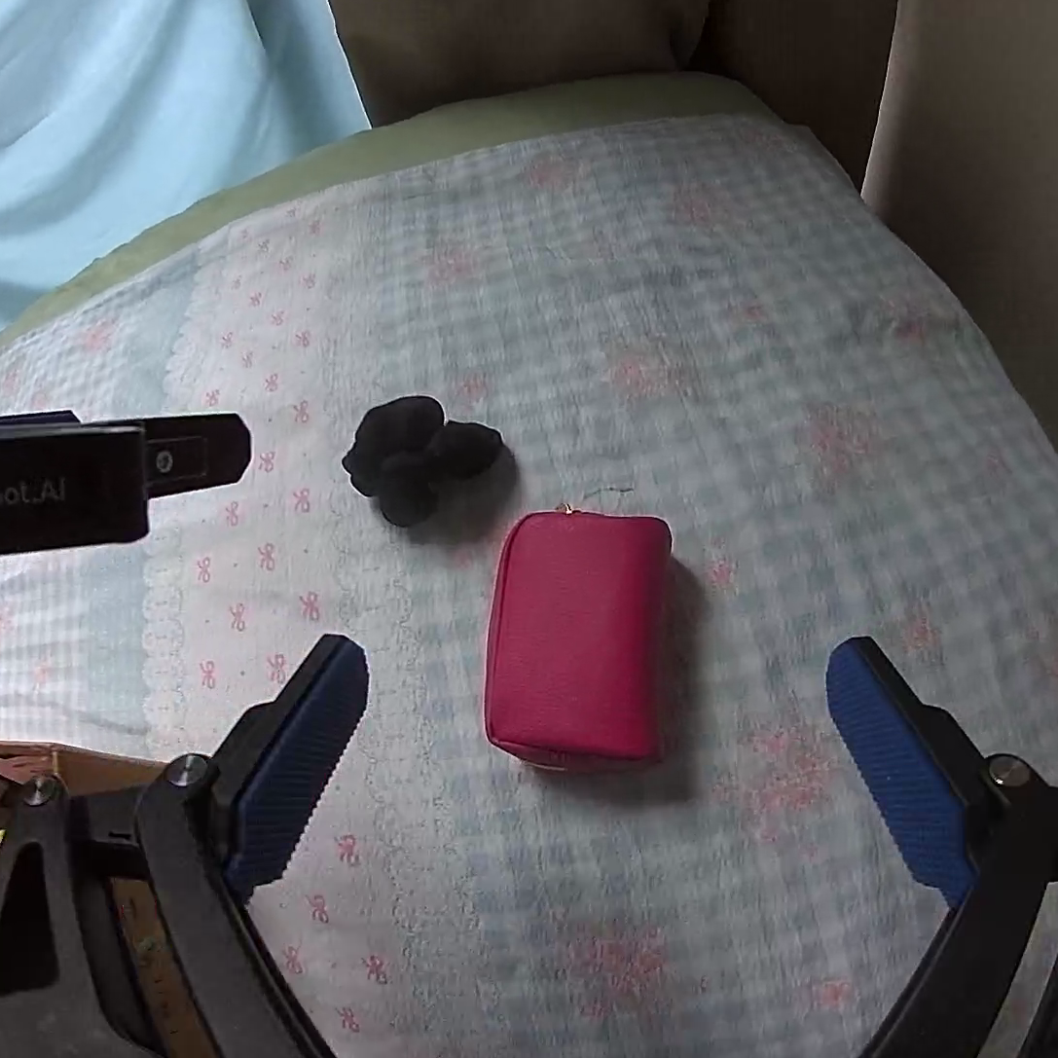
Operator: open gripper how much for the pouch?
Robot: roughly 6.8 cm
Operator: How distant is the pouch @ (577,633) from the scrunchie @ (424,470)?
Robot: roughly 11.0 cm
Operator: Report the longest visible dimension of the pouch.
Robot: roughly 10.3 cm
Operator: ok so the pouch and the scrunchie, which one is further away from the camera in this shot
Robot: the scrunchie
